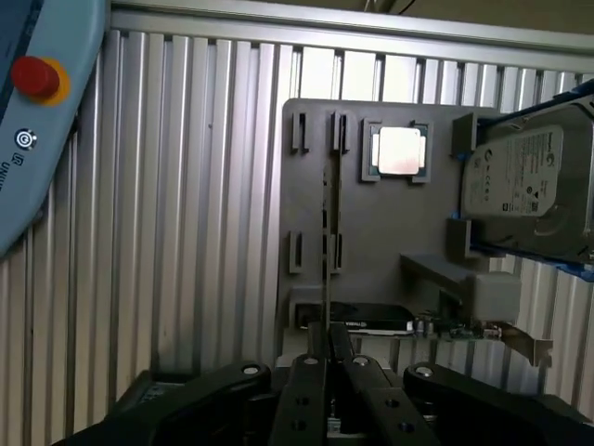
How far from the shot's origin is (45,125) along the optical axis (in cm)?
29.7

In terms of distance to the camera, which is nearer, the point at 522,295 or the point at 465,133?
the point at 465,133

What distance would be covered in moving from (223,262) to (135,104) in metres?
0.168

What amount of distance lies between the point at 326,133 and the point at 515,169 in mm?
161

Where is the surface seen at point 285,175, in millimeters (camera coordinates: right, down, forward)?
(-10, -49, 347)

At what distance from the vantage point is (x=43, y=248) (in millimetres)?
340

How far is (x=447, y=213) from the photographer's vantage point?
1.161 feet

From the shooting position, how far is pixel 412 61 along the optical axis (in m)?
0.351

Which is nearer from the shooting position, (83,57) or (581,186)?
(581,186)

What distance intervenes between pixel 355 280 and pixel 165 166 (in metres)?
0.210

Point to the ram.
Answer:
(327, 242)

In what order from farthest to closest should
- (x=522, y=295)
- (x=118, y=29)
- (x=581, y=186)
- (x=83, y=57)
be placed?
1. (x=522, y=295)
2. (x=118, y=29)
3. (x=83, y=57)
4. (x=581, y=186)

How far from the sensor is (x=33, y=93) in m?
0.279

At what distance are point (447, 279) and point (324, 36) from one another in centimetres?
24.8

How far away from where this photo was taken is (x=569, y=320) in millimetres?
375

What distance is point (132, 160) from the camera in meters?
0.339

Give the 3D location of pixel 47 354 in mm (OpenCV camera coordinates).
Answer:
(-238, 122, 346)

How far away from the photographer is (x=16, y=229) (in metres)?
0.312
